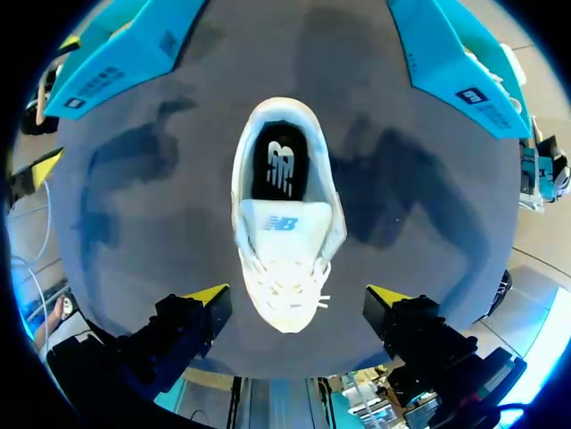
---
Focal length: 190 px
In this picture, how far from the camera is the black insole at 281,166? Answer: ~196 mm
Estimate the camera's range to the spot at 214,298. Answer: ~84 mm
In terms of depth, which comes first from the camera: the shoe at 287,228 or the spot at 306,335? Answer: The shoe at 287,228
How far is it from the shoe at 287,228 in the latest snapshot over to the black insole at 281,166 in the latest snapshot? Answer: ~83 mm
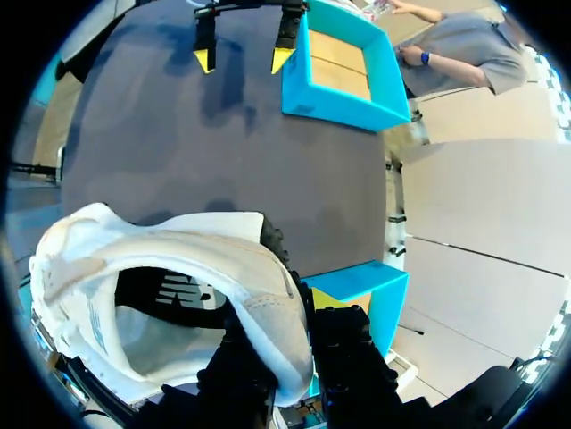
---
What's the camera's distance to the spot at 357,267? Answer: ~511 mm
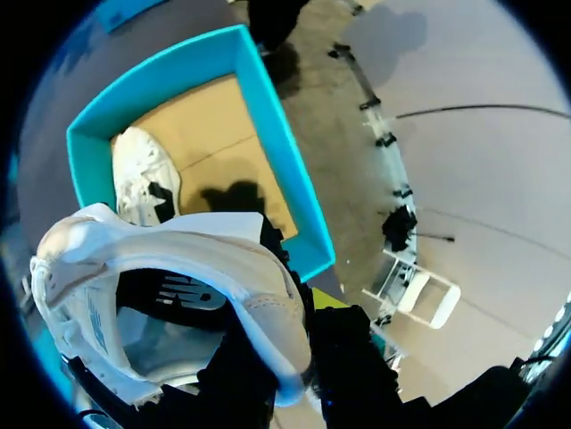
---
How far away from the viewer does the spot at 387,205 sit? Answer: ~1503 mm
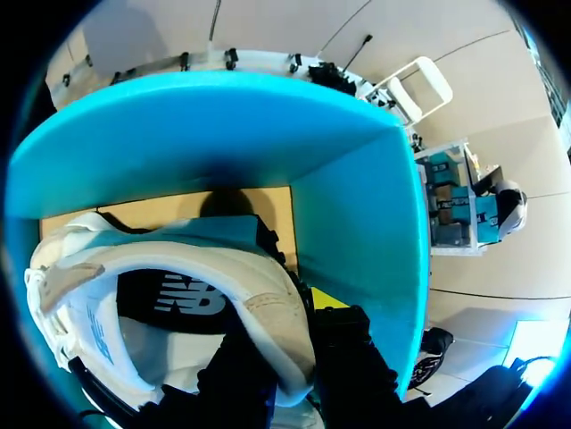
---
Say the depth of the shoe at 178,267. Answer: ~64 mm
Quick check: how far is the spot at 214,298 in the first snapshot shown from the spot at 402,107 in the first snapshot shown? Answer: ~341 mm
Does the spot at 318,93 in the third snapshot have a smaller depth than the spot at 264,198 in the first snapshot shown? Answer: No
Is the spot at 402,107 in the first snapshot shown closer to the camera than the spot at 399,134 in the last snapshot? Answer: No
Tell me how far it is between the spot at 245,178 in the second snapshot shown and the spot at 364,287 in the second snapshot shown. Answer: ~356 mm
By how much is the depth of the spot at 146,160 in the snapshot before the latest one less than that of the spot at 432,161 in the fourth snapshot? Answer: 934 mm
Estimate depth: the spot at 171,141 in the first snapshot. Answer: ~214 mm
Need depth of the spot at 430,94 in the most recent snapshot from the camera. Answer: ~1117 mm
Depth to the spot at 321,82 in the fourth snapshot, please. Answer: ~1150 mm
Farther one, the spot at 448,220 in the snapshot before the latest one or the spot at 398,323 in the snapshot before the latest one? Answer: The spot at 398,323 in the snapshot before the latest one
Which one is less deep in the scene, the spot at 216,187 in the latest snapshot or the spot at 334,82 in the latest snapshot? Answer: The spot at 216,187 in the latest snapshot
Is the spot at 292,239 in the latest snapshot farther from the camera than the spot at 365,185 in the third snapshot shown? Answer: No
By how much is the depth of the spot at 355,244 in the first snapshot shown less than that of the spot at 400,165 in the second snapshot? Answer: 1242 mm
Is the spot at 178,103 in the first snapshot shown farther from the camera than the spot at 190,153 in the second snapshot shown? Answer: No
